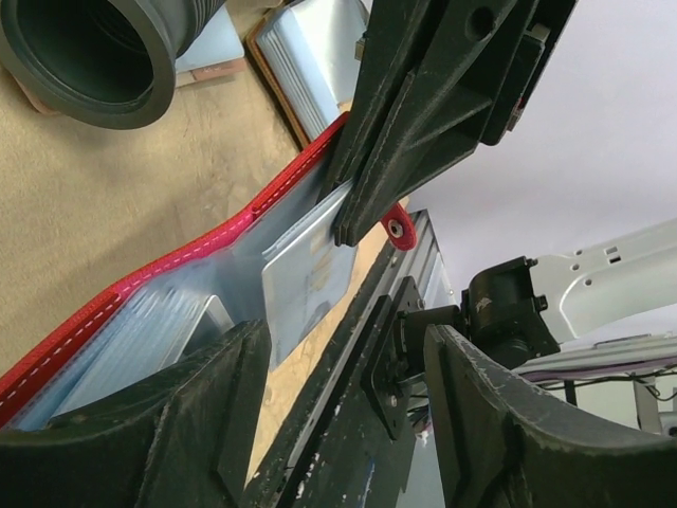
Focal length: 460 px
1. Distance of the spot at (399, 377) from the lens? Tell me briefly.
Depth: 41.1 centimeters.
2. Find the depth of the spot at (140, 447). Tell me briefly.
About 6.7 centimeters from the camera.
3. The spot at (246, 416) vs the spot at (547, 340): is the first one farther from the camera? Yes or no?
no
